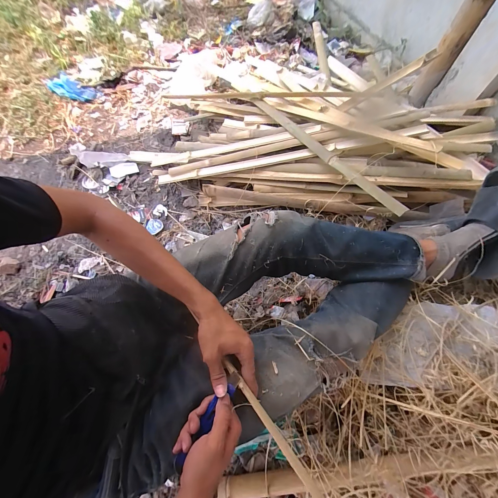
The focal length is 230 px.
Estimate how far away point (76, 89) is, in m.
1.03
